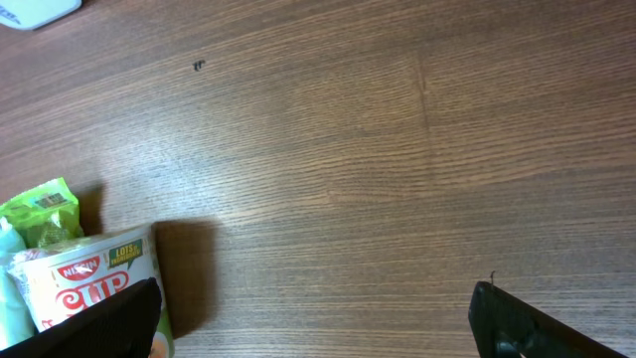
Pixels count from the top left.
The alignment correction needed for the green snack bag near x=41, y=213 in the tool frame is 23 cm to the left and 7 cm down.
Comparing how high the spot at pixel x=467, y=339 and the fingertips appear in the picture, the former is lower.
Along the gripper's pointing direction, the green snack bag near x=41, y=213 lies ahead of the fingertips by 16 cm.
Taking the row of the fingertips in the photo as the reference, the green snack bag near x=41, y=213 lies above it.
